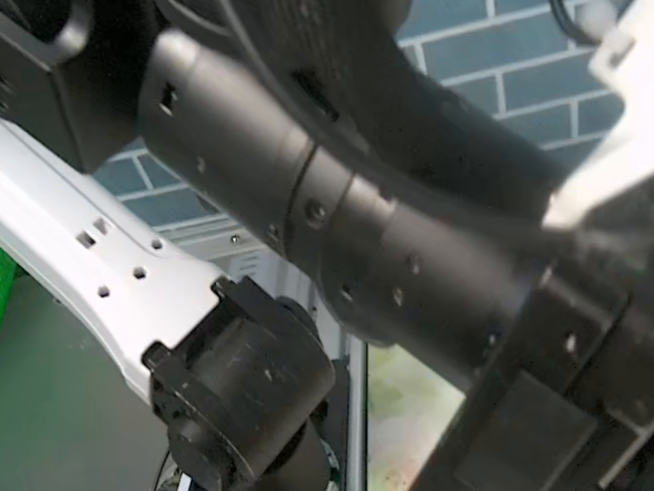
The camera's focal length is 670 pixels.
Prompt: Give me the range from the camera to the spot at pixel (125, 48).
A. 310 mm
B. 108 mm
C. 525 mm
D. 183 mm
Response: D. 183 mm

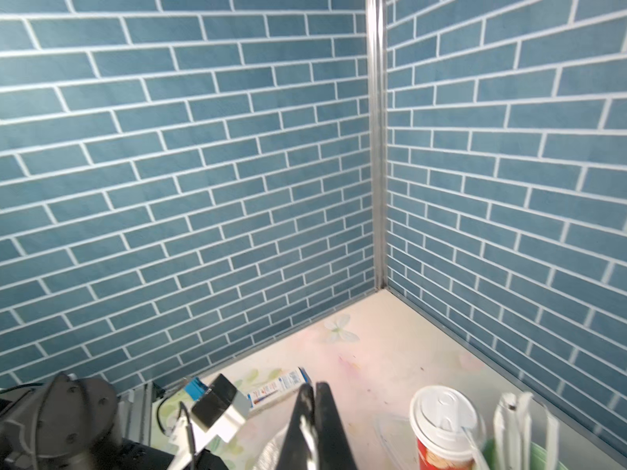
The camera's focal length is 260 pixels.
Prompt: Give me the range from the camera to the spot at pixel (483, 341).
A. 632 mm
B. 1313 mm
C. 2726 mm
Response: A. 632 mm

